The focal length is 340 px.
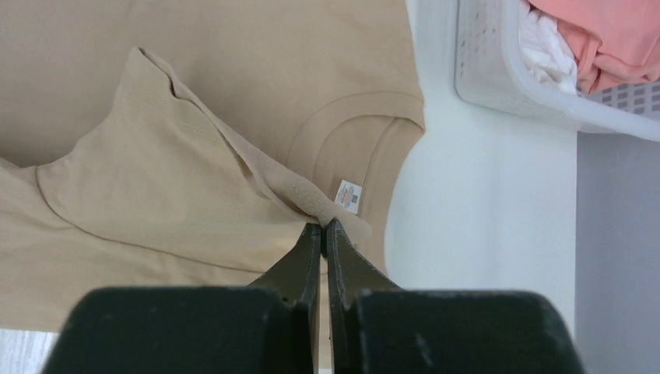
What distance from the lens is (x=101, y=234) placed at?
217mm

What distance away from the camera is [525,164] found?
0.366 meters

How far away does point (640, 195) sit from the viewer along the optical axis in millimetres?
378

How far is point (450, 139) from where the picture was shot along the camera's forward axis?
33.6 cm

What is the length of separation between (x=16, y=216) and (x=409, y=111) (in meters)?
0.310

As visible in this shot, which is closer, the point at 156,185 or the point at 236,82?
the point at 156,185

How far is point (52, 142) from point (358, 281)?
25.2 centimetres

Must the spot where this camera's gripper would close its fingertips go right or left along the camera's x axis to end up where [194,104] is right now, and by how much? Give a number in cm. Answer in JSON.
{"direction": "left", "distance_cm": 7.0}

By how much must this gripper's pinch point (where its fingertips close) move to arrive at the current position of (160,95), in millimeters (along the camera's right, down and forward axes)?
(-91, -68, 34)

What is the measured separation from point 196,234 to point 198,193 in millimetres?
30

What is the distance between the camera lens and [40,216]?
21.1 centimetres

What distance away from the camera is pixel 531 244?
1.179 ft

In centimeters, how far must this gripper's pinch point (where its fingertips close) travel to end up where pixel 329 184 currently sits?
14.3

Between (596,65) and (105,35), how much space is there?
17.98 inches

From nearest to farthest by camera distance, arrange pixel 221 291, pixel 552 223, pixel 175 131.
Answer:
pixel 221 291 → pixel 175 131 → pixel 552 223

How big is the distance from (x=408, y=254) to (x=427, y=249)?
22 mm

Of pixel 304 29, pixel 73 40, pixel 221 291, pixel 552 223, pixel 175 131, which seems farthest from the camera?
pixel 552 223

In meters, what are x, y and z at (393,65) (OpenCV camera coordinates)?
(0.062, -0.118, 0.322)

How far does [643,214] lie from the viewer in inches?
14.72

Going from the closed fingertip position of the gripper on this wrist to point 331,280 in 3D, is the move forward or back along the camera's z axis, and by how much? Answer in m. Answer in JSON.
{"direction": "back", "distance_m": 0.067}

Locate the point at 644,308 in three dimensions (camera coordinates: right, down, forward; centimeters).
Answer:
(34.4, 13.0, 36.4)

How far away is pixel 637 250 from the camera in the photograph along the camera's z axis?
374 millimetres

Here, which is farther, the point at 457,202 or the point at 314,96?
the point at 457,202

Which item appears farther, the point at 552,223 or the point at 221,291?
the point at 552,223

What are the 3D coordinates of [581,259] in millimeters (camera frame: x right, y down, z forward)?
(295, 83, 387)

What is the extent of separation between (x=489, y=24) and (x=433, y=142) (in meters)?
0.109

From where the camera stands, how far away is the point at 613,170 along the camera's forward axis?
1.318 feet
